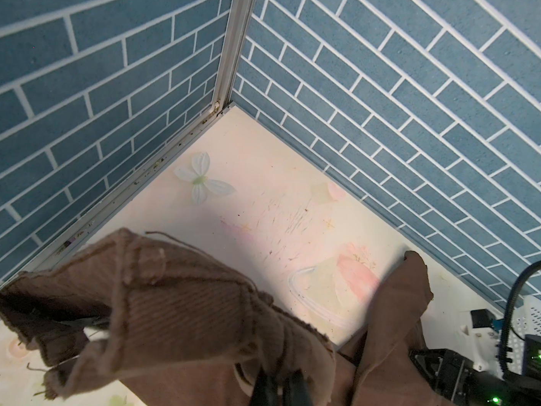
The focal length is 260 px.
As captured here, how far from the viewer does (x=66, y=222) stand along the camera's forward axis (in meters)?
0.43

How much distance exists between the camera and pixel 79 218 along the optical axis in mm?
448

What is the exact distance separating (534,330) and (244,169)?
77.7 centimetres

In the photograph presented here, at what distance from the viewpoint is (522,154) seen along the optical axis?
0.44 meters

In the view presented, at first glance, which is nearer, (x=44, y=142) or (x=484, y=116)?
(x=44, y=142)

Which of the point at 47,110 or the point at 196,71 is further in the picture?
the point at 196,71

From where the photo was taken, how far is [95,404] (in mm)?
311

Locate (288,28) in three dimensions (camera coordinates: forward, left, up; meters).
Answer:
(0.506, -0.035, 0.309)

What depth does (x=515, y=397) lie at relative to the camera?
0.30m

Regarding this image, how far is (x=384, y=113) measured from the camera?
51.5 cm

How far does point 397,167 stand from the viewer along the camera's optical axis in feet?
1.88

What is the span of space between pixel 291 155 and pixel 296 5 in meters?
0.27

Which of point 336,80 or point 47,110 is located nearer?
point 47,110

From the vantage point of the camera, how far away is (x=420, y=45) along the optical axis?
0.42 m

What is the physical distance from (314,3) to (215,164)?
324 mm

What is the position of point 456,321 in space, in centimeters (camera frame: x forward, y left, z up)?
(59.7, -45.3, -26.8)

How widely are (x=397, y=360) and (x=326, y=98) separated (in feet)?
1.62

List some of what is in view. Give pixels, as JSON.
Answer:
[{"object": "cloth", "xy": [178, 315]}]
